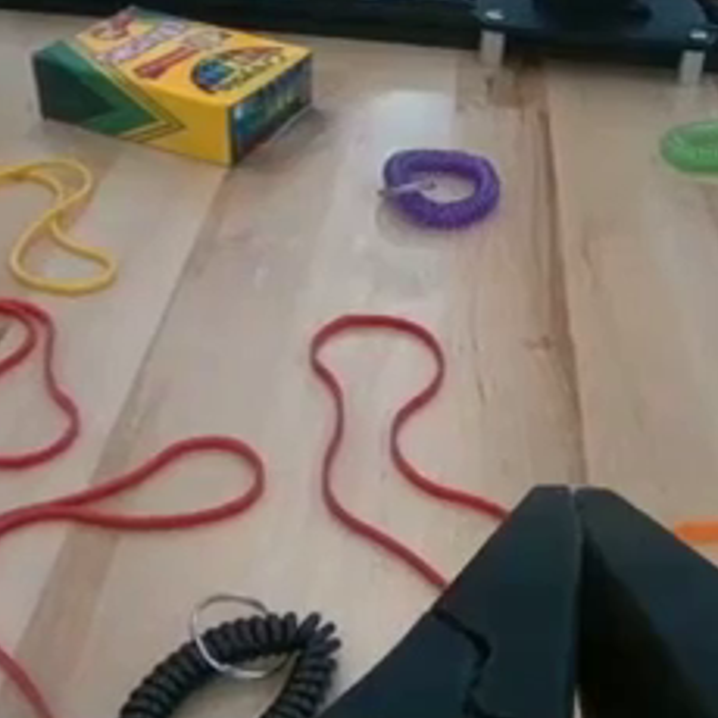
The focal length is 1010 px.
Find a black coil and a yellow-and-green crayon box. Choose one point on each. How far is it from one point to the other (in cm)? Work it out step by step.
Black coil: pixel (260, 638), depth: about 23.3 cm
Yellow-and-green crayon box: pixel (170, 82), depth: about 41.8 cm
Gap across the image: about 19.5 cm
Depth gap = 41.8 - 23.3 = 18.5 cm
Total distance = sqrt(gap across the image^2 + depth gap^2) = sqrt(19.5^2 + 18.5^2) = 26.9 cm
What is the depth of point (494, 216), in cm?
41.2
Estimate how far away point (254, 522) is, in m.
0.271
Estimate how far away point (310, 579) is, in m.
0.258
